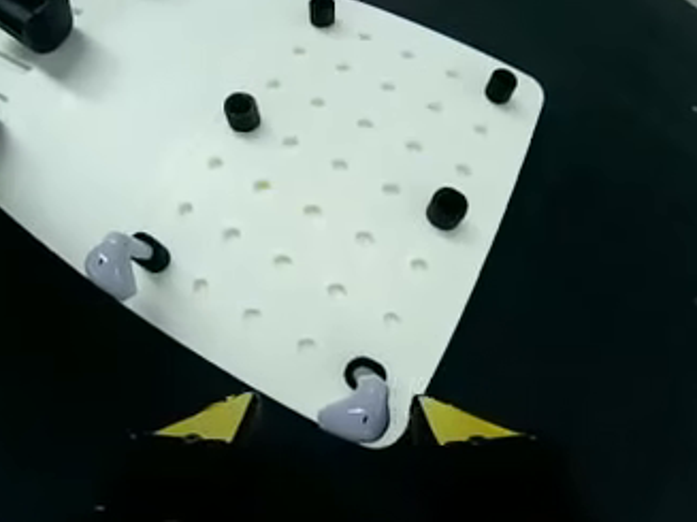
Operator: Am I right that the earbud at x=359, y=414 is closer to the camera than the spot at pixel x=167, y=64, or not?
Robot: yes
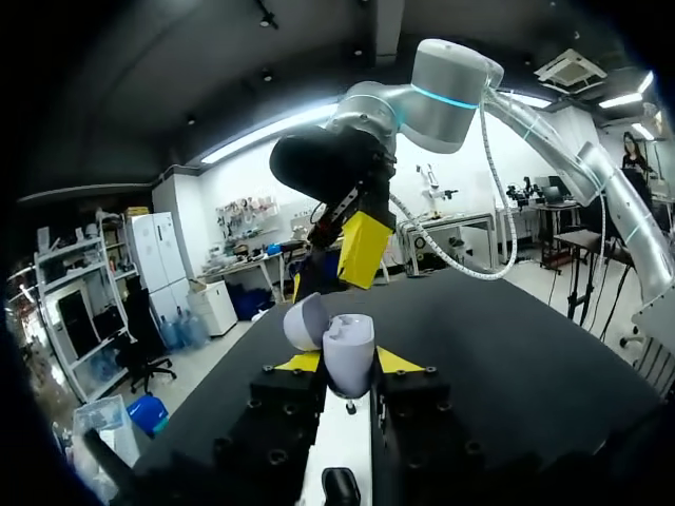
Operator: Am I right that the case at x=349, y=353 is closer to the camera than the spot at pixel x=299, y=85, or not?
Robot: yes
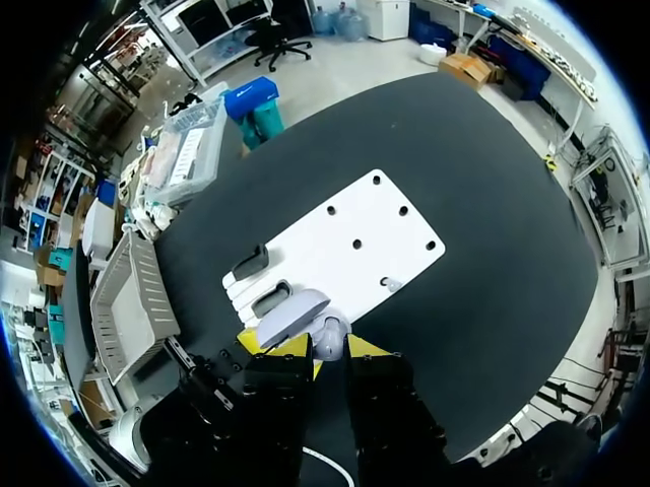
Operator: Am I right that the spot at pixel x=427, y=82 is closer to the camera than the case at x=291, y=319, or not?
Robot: no
